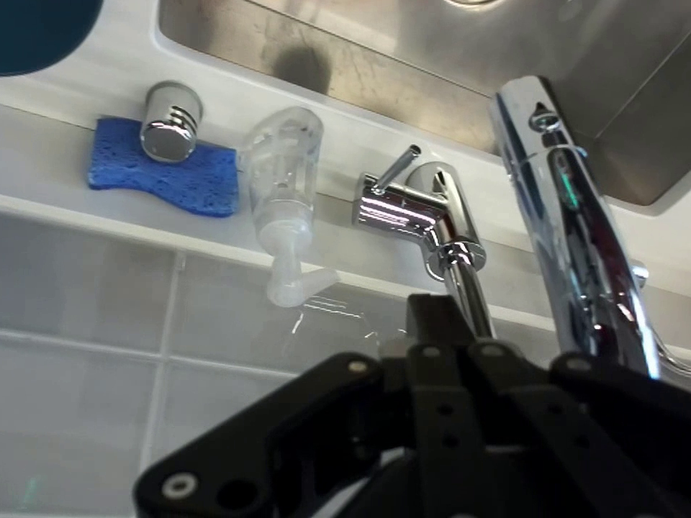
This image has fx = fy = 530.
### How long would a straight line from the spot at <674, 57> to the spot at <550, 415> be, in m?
0.698 metres

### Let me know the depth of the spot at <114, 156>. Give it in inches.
16.3 inches

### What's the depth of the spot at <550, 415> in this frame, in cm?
9.6 centimetres

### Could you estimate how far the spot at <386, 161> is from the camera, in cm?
49.7 centimetres

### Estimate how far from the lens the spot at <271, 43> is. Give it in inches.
21.5 inches

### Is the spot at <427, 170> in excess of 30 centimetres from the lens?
yes

